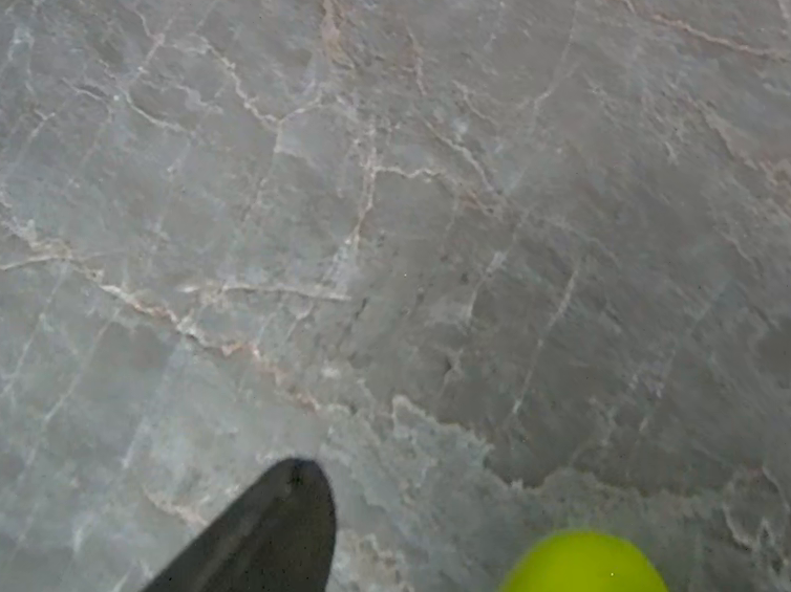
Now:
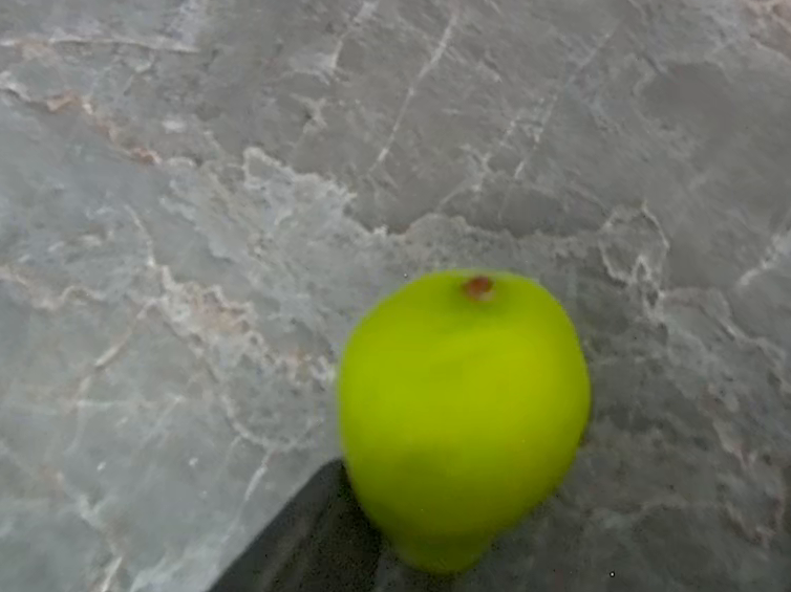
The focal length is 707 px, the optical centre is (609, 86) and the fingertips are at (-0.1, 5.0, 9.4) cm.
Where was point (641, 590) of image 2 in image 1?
out of view
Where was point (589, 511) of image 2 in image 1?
out of view
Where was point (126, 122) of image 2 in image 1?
[289, 368]
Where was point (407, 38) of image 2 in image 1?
[535, 288]
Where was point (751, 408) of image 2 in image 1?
out of view
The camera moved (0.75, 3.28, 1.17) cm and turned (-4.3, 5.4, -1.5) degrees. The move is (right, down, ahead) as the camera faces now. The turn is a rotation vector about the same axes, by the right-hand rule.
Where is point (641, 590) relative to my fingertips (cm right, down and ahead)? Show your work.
Match in image 1: out of view, so can't triangulate
Depth by eye ≈ 9.6 cm
Right of the camera ≈ 0.4 cm
Down from the camera ≈ 6.4 cm
Offset = (right, down, depth) - fingertips = (0.4, 6.4, 9.6) - (-0.1, 5.0, 9.4) = (0.5, 1.4, 0.2) cm
Between the fingers? maybe
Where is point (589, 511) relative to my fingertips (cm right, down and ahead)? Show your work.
Match in image 1: out of view, so can't triangulate
Depth by eye ≈ 9.9 cm
Right of the camera ≈ -0.3 cm
Down from the camera ≈ 5.6 cm
Offset = (right, down, depth) - fingertips = (-0.3, 5.6, 9.9) - (-0.1, 5.0, 9.4) = (-0.2, 0.6, 0.5) cm
Between the fingers? yes
